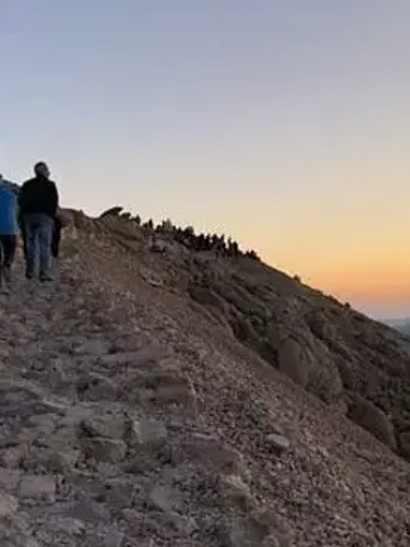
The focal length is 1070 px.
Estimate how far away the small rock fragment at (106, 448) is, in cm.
690.2
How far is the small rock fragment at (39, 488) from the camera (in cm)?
635.2
